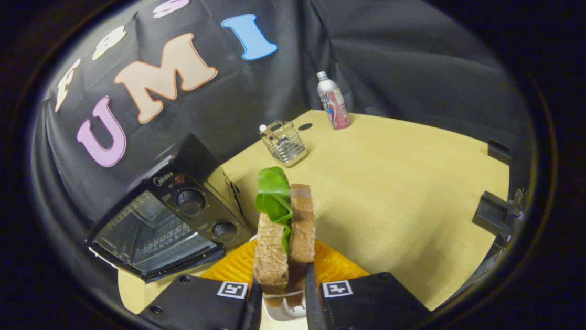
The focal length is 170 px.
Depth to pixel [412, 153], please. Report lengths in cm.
Depth: 28 centimetres.
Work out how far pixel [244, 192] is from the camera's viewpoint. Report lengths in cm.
41 centimetres or so.
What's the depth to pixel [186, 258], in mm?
The depth is 219 millimetres.
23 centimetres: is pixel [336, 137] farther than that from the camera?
yes
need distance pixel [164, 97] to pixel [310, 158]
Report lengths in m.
They're about 0.61 metres apart.
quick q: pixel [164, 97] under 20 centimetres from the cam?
no
